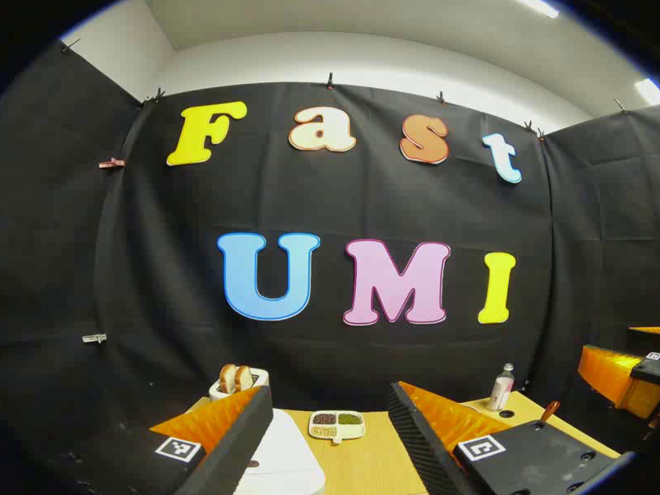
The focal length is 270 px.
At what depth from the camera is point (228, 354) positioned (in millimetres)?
748

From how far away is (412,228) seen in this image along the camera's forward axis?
0.823 meters

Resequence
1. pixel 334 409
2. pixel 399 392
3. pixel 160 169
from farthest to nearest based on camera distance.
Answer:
1. pixel 160 169
2. pixel 334 409
3. pixel 399 392

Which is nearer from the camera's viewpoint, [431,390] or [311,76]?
[431,390]

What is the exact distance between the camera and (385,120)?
879mm

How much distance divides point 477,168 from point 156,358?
1.435 metres

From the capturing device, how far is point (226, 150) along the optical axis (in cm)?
83.8

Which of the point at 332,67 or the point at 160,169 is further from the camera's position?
the point at 332,67

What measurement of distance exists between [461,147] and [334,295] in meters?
0.802

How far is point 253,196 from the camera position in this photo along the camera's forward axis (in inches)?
32.34

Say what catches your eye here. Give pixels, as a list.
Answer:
- wooden table [365,476]
- white rice cooker [278,472]

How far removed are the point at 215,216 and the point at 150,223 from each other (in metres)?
0.254

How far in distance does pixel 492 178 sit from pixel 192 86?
4.554ft

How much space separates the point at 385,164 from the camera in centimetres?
85.0

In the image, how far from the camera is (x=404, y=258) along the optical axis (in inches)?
31.85

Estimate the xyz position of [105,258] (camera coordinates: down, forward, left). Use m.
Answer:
(0.025, 0.689, 0.805)

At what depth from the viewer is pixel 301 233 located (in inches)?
31.92

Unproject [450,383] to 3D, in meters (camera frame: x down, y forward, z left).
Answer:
(0.542, 0.750, -0.440)
